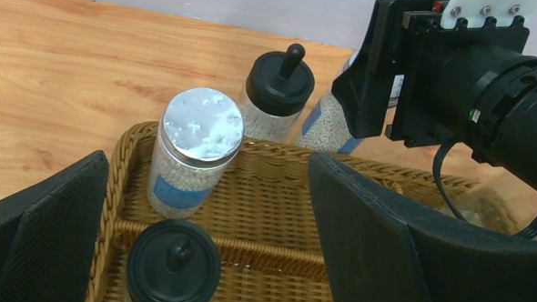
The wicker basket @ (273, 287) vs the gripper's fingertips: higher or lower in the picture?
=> Lower
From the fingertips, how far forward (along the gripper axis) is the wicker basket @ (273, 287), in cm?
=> About 2.4 cm
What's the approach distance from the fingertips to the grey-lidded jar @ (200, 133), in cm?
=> About 7.3 cm
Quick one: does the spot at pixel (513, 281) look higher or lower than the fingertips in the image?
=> Lower
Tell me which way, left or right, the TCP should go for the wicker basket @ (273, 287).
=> Right
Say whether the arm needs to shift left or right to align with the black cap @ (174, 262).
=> Left
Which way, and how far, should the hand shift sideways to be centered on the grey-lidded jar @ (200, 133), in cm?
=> Left 0.8 cm
